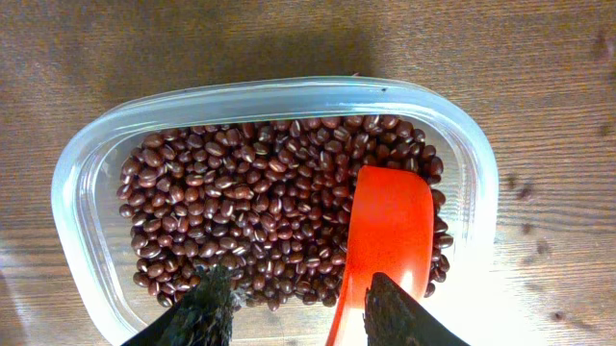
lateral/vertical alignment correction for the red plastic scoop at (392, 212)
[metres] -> right 0.032 meters; up 0.011 meters
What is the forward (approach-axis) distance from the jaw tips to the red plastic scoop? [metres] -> about 0.025 meters
